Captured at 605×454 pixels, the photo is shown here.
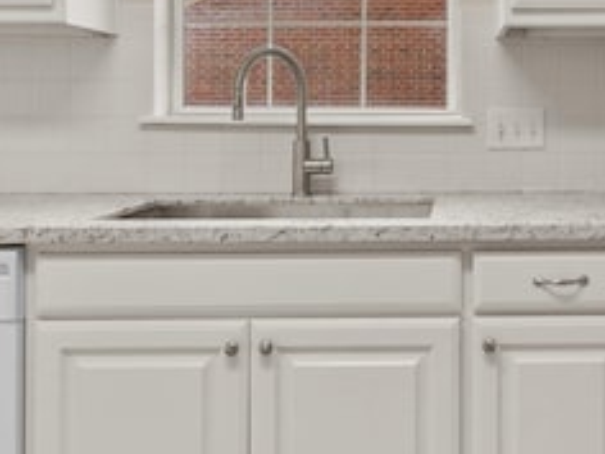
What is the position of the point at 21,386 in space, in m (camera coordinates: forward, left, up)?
(2.18, 0.55, -0.32)

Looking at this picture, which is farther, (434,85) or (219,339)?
(434,85)

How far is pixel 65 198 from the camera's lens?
274 cm

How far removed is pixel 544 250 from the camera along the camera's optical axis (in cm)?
202

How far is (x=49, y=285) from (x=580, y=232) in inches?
41.7

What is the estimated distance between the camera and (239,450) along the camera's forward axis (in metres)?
2.12

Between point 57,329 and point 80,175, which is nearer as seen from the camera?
point 57,329

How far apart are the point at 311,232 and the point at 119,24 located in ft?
3.66

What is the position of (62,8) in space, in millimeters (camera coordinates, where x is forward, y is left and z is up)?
(2528, 550, 514)

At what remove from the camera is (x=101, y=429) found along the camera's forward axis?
2.15 m

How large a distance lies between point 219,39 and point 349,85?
39 cm

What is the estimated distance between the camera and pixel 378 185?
279 centimetres

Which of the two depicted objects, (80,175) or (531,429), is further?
(80,175)

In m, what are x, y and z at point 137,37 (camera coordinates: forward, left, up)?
(2.87, 0.43, 0.51)

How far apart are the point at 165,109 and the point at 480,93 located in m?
0.86

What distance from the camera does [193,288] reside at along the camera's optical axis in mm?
2105

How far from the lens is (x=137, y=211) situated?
266 cm

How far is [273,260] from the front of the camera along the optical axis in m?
2.08

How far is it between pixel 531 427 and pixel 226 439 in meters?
0.62

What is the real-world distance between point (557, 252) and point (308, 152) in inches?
35.4

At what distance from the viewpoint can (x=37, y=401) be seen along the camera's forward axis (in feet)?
7.12
